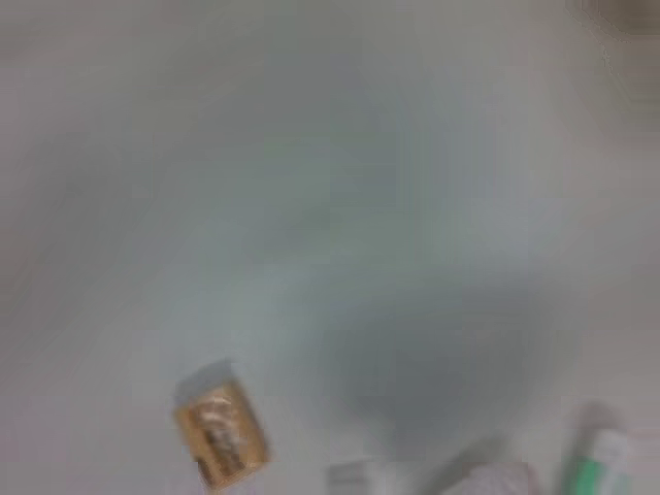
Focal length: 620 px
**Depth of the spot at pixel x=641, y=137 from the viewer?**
Approximately 9.5 inches.

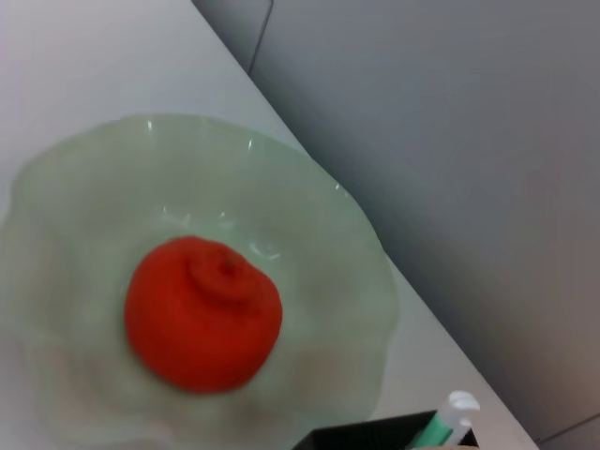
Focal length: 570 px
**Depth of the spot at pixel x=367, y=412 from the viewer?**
Approximately 12.7 inches.

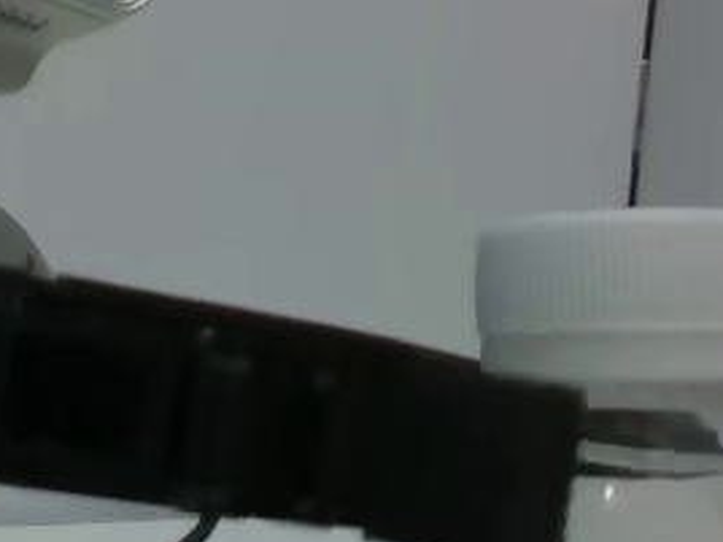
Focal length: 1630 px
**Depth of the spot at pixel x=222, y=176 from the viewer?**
Approximately 30.3 inches.

